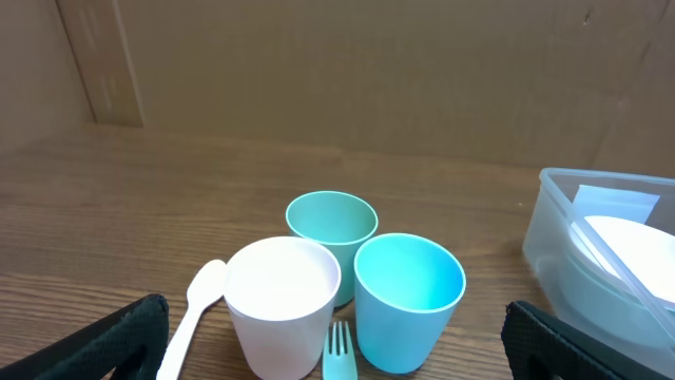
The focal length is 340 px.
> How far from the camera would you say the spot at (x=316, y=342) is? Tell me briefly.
Roughly 0.230 metres from the viewpoint.
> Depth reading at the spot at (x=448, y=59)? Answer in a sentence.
It's about 0.530 metres away.
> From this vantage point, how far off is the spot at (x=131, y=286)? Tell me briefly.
Somewhere near 0.312 metres.
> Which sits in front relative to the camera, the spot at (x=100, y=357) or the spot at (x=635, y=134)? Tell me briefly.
The spot at (x=100, y=357), it seems.
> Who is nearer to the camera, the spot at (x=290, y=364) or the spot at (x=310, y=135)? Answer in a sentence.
The spot at (x=290, y=364) is nearer.
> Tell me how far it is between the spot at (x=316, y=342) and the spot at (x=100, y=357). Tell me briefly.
Roughly 0.178 metres.
